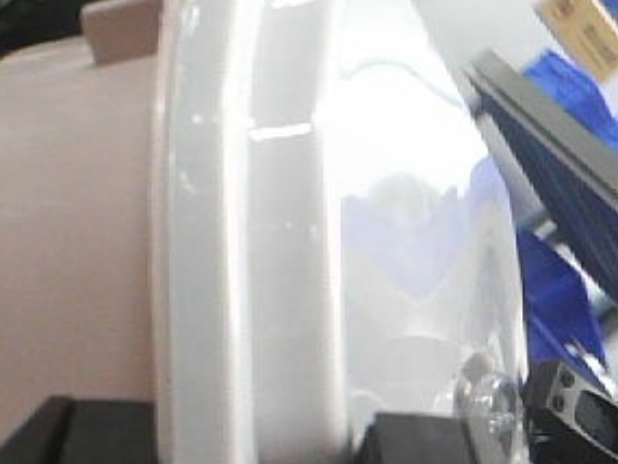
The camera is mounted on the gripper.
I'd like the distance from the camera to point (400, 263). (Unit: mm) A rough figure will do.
Approximately 143mm

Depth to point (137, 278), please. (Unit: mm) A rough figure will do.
Approximately 125mm

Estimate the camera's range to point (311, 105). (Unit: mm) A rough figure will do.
Approximately 116mm

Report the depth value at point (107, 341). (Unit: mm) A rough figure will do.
Approximately 125mm

